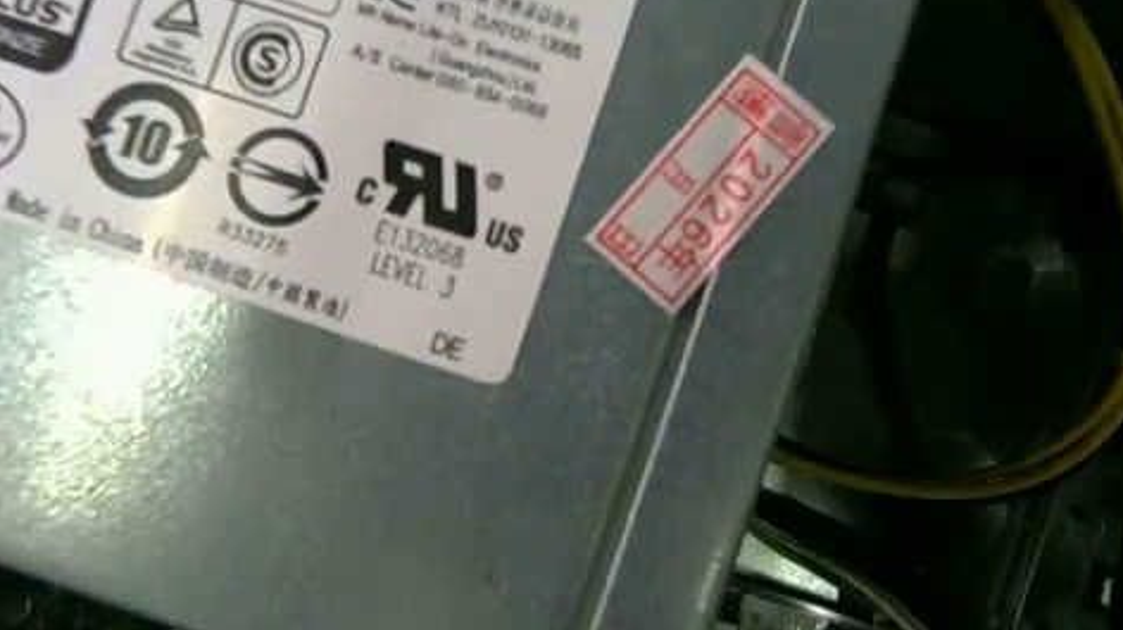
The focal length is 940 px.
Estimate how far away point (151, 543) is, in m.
0.055
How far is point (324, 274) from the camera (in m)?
0.055
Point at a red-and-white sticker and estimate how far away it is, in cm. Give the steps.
Pixel: (712, 184)
Edge pixels: (628, 279), (792, 90)
Apparent span = sqrt((792 - 628)^2 + (279 - 90)^2) = 250 px
Real span ≈ 1.5 cm
Depth = focal length * real span / apparent span = 940 * 1.5 / 250 = 5.6 cm
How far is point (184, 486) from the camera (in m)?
0.055
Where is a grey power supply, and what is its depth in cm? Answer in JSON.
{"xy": [365, 505], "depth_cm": 5.5}
